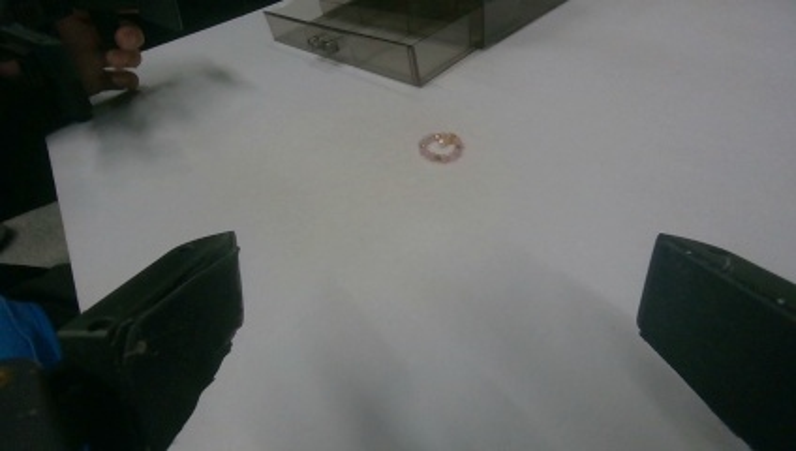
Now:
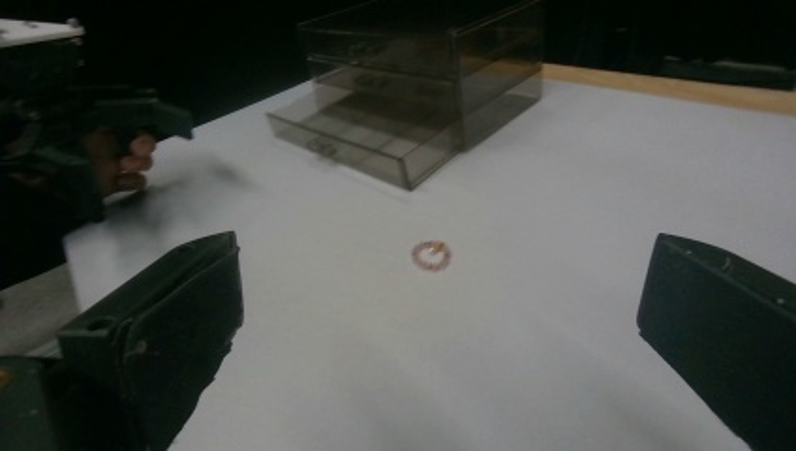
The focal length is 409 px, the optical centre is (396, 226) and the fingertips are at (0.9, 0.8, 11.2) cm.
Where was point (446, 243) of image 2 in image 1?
[458, 135]
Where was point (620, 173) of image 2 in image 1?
[663, 68]
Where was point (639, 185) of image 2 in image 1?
[685, 79]
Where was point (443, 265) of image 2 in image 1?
[454, 157]
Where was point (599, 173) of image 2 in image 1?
[639, 68]
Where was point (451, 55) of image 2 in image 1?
out of view
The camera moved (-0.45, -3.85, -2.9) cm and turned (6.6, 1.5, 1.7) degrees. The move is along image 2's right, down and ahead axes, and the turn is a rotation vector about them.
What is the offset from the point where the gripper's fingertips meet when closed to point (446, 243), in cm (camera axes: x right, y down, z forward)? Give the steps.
Same point in image 1: (458, 135)
Lens distortion: small
Corrected for the turn = (458, 135) rotated by (-6.6, -1.5, -1.7) degrees = (444, 182)
Disparity in y = 182 - 243 = -61 px
Pixels from centre = 182 - 226 = -44 px
Depth = (focal length × move down - pixels from centre × move ahead) / disparity = (409 × (-3.85) - (-44) × (-2.9)) / (-61) = (-1574.65 - 127.6) / (-61) = -1702.25 / (-61) = 27.9 cm
Right of the camera = (x - centre x) × depth / focal length = (446 - 396) × 27.9 / 409 = 3.4 cm
Down from the camera = (y - centre y) × depth / focal length = (243 - 226) × 27.9 / 409 = 1.2 cm
From the fingertips = (right, down, depth) - fingertips = (3.4, 1.2, 27.9) - (0.9, 0.8, 11.2) = (2.5, 0.4, 16.7) cm
Would the fingertips close on that exact spot? no
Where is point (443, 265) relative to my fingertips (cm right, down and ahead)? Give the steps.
Same point in image 1: (454, 157)
Lens distortion: small
Corrected for the turn = (454, 157) rotated by (-6.6, -1.5, -1.7) degrees = (441, 203)
Disparity in y = 203 - 265 = -62 px
Pixels from centre = 203 - 226 = -23 px
Depth = (focal length × move down - pixels from centre × move ahead) / disparity = (409 × (-3.85) - (-23) × (-2.9)) / (-62) = (-1574.65 - 66.7) / (-62) = -1641.35 / (-62) = 26.5 cm
Right of the camera = (x - centre x) × depth / focal length = (443 - 396) × 26.5 / 409 = 3.0 cm
Down from the camera = (y - centre y) × depth / focal length = (265 - 226) × 26.5 / 409 = 2.5 cm
From the fingertips = (right, down, depth) - fingertips = (3.0, 2.5, 26.5) - (0.9, 0.8, 11.2) = (2.1, 1.7, 15.3) cm
Would the fingertips close on that exact spot? no
